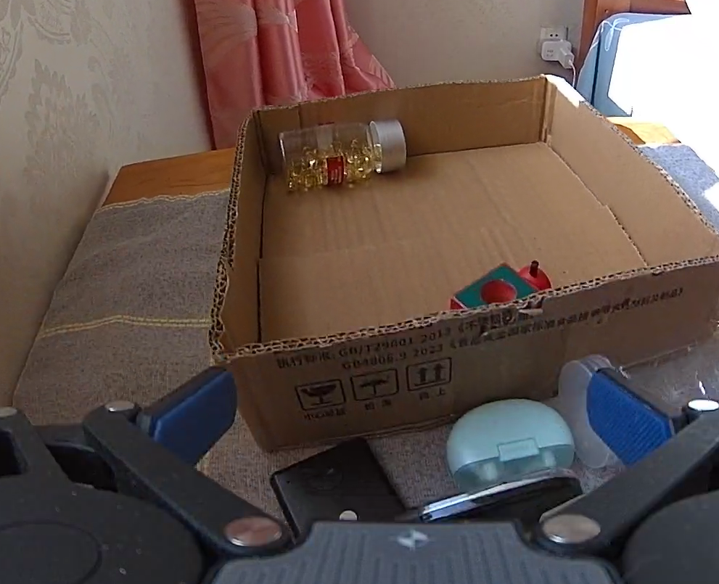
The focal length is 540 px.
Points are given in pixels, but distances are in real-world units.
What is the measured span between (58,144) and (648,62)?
1124mm

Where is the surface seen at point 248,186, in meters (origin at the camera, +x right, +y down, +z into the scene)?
(-0.073, -0.068, 0.344)

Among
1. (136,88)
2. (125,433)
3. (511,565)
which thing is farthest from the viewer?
(136,88)

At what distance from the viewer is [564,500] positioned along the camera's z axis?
0.196 metres

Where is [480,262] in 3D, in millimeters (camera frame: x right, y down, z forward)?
(74, -17, 325)

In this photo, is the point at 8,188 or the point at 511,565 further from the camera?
the point at 8,188

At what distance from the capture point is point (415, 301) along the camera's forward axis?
0.306m

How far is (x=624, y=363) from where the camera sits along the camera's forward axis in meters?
0.258

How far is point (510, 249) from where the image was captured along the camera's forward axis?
33.3 centimetres

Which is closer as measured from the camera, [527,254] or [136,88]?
[527,254]

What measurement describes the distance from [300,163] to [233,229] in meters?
0.123

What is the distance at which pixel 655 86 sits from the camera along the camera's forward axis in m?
0.972

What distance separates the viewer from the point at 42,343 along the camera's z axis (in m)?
0.322

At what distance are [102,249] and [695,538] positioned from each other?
0.418 m

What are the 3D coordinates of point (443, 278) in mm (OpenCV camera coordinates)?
(50, -8, 319)

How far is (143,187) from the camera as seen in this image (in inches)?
18.10

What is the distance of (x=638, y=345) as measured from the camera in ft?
0.818

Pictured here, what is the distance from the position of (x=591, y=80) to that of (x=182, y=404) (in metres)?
1.398

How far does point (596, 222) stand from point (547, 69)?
51.27 inches

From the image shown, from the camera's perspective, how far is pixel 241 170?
0.324m

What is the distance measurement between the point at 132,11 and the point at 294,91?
375 mm

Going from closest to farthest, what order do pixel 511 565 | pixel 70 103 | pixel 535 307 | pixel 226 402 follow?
pixel 511 565
pixel 226 402
pixel 535 307
pixel 70 103

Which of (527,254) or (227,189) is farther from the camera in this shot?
(227,189)
